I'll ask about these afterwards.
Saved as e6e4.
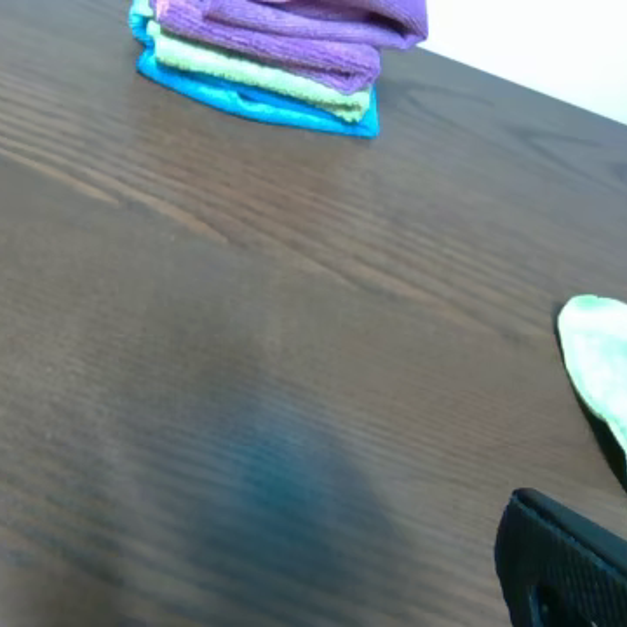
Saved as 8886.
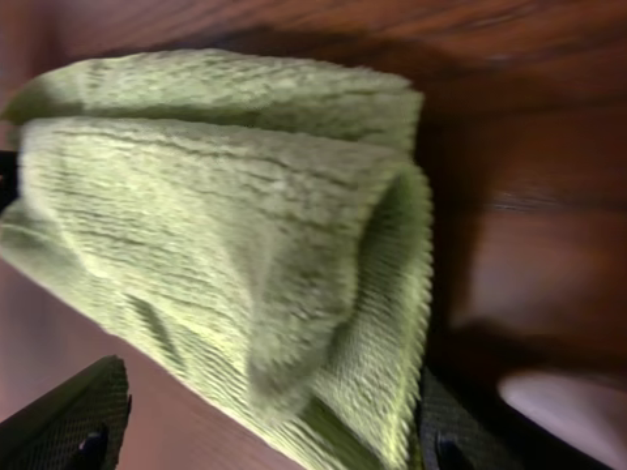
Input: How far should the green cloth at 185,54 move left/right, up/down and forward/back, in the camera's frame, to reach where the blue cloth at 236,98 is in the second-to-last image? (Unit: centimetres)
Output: right: 3.2 centimetres; down: 2.1 centimetres; forward: 1.9 centimetres
